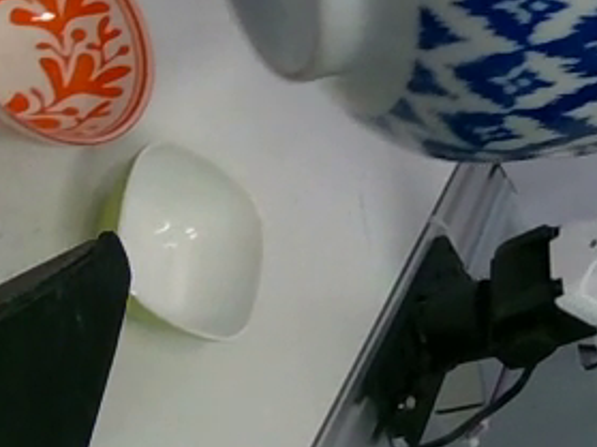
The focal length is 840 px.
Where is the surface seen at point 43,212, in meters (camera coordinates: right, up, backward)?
(-0.129, 0.006, -0.449)

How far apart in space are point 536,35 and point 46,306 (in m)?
0.086

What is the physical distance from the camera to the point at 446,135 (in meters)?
0.160

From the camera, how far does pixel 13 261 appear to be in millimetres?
428

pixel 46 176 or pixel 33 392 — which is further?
pixel 46 176

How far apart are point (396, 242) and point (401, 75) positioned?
56.4 centimetres

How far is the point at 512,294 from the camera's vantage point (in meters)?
0.606

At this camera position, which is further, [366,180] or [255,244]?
[366,180]

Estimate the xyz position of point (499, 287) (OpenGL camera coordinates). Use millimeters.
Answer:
(151, -48, -620)

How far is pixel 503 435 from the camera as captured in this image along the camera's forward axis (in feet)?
2.536

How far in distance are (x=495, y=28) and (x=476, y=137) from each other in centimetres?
2.8

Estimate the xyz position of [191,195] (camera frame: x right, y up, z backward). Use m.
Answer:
(-0.061, 0.017, -0.501)

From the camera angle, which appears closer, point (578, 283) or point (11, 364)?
point (11, 364)

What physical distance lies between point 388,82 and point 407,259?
1.876ft

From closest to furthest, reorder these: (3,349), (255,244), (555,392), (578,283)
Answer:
(3,349) → (255,244) → (578,283) → (555,392)

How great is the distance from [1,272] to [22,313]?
323 millimetres

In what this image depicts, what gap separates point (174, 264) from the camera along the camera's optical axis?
1.645ft

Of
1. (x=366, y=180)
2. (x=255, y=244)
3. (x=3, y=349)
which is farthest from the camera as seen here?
(x=366, y=180)

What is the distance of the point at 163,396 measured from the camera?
47.9 centimetres

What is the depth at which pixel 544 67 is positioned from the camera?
5.43 inches

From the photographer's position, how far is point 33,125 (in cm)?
38.8

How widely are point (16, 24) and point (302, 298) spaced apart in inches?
10.37

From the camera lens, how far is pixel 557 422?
0.869 m
